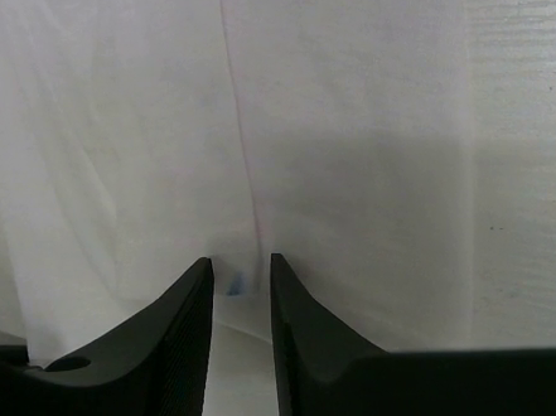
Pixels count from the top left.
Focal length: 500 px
<question>am i right that point (328, 356) is further from camera than point (484, 8)
True or false?</question>
<answer>False.</answer>
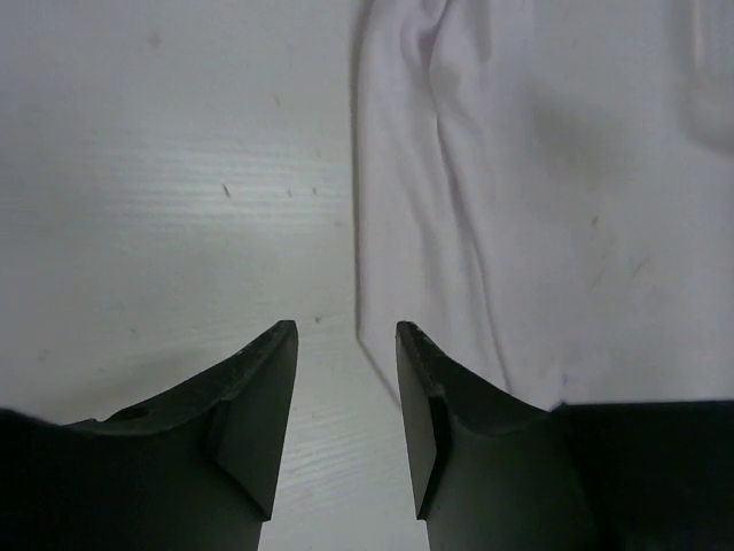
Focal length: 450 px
<question>am i right that point (627, 282) is further from camera than point (500, 45)
True or false?</question>
<answer>True.</answer>
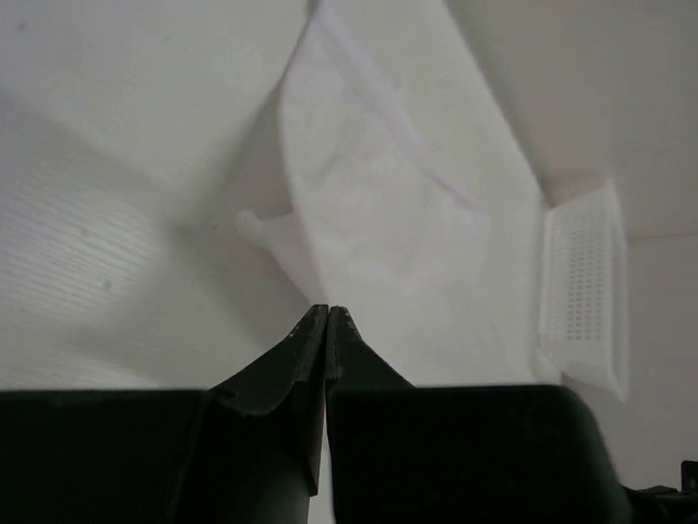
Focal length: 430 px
<question>am i right that point (32, 332) is further from camera than point (503, 309)
True or false?</question>
<answer>False.</answer>
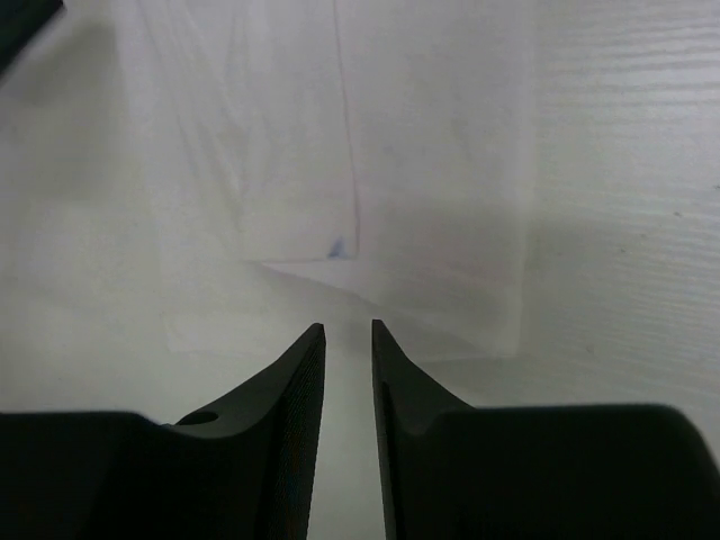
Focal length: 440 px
<question>am i right that point (698, 262) is further from camera than point (251, 267)
True or false?</question>
<answer>False.</answer>
